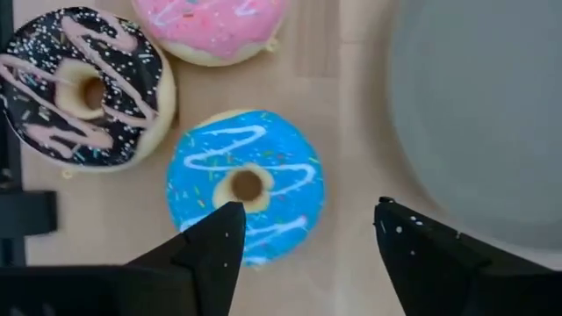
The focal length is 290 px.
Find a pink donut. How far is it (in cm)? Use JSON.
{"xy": [215, 26], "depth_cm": 13.4}
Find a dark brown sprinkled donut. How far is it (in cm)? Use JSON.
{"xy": [83, 89], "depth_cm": 14.6}
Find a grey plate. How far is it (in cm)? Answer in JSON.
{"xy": [484, 114], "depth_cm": 16.2}
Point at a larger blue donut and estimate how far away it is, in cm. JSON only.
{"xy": [246, 184], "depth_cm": 14.0}
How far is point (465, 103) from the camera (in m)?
0.161
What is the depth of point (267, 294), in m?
0.169
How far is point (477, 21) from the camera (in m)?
0.160
